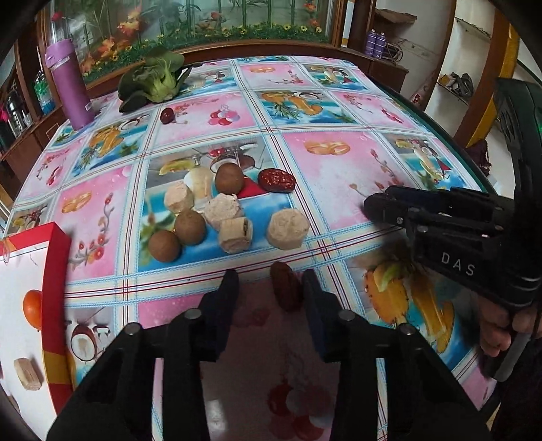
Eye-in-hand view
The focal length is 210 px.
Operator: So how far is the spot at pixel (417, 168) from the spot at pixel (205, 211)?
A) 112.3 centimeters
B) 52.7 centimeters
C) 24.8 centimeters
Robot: C)
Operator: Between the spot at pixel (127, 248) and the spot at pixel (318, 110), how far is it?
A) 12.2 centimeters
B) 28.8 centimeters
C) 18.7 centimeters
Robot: B)
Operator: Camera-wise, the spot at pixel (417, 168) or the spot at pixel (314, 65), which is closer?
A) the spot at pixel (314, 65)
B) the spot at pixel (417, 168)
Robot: B)
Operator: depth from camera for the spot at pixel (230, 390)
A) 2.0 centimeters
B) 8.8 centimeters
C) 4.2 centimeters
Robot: B)
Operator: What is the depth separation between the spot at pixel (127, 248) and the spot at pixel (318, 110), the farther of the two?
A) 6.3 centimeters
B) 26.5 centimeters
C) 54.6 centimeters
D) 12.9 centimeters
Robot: D)
